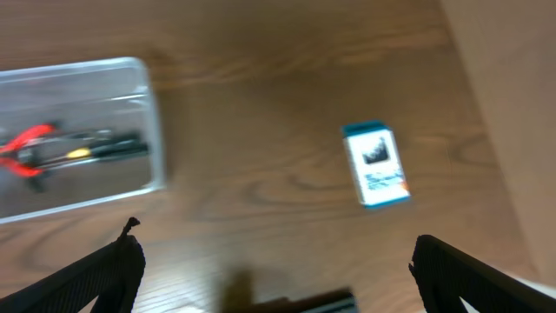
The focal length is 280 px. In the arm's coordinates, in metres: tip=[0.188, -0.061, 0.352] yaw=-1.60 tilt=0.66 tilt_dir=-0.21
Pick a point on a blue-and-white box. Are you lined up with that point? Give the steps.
Blue-and-white box: at (377, 170)
Where the gripper would land if lowered vertically: (244, 226)
Error right in the image ≈ 0.219 m
Error up in the image ≈ 0.091 m
Image right, in the arm's axes = (cos(yaw), sin(yaw)) = (cos(-1.60), sin(-1.60)) = (-0.029, -1.000)
Image up, in the arm's axes = (-sin(yaw), cos(yaw)) = (1.000, -0.029)
Move = error right × image right + error up × image up = 0.219 × (-0.029, -1.000) + 0.091 × (1.000, -0.029) = (0.085, -0.222) m
New position = tip + move = (0.188, -0.061) + (0.085, -0.222) = (0.273, -0.283) m
Length of the move = √(0.085² + (-0.222)²) = 0.238 m
Lined up (within 0.02 m)? 0.238 ≥ 0.02, so no
